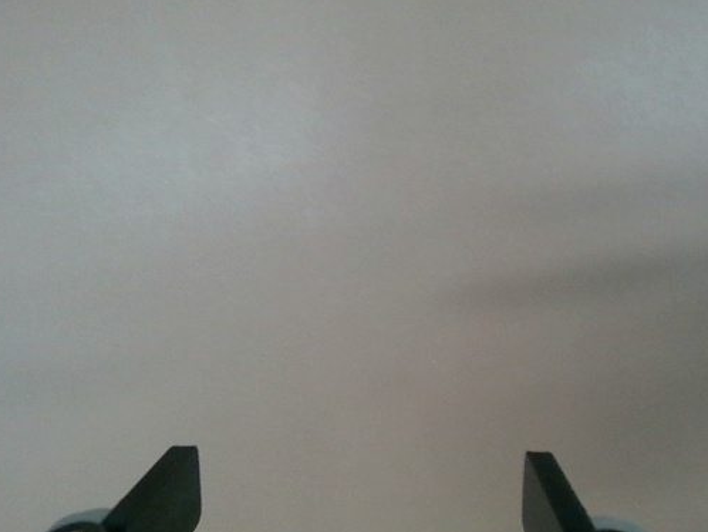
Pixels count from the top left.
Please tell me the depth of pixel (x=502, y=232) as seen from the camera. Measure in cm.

56.9 cm

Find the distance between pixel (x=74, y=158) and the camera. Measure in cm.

59.7 cm

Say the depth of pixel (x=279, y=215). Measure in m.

0.587 m

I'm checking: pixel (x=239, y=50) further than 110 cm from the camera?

no

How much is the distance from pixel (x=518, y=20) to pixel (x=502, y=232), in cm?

21.0 cm

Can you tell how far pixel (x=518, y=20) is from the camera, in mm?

535 mm

